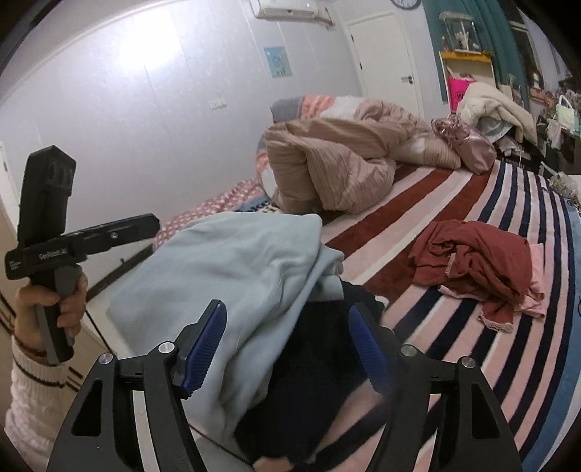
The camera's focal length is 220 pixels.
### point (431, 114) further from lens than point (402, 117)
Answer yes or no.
yes

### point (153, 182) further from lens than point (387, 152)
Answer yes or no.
yes

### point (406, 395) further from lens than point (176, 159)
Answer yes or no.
no

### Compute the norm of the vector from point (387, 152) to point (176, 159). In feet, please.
About 6 ft.

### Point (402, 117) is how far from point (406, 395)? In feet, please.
3 ft

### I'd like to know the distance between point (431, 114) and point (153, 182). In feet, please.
11 ft

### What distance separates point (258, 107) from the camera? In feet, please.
Approximately 7 ft.

